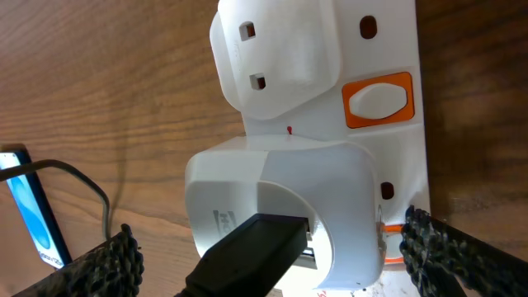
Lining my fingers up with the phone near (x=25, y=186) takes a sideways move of 27 centimetres to the left.
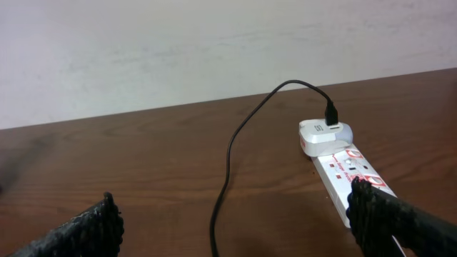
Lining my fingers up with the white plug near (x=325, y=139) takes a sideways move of 14 centimetres to the right.
